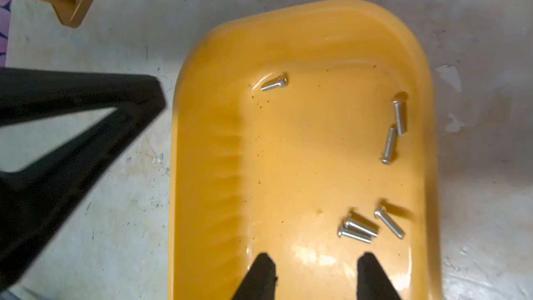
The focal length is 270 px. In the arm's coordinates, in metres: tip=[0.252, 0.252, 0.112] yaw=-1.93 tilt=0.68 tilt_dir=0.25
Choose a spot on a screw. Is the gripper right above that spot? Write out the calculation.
Screw: at (381, 213)
Where the gripper would land: (366, 204)
Gap right in the image ≈ 0.010 m
Gap up in the image ≈ -0.004 m
Image right, in the arm's axes = (cos(yaw), sin(yaw)) = (cos(-1.93), sin(-1.93)) = (-0.352, -0.936)
Image up, in the arm's axes = (-sin(yaw), cos(yaw)) = (0.936, -0.352)
Move = gap right * image right + gap up * image up = 0.010 * (-0.352, -0.936) + (-0.004) * (0.936, -0.352) = (-0.007, -0.008) m
Target = tip + move = (0.252, 0.252) + (-0.007, -0.008) = (0.245, 0.244) m
Length of the move = sqrt((-0.007)^2 + (-0.008)^2) = 0.011 m
Lined up (within 0.02 m)? 0.011 < 0.02, so yes
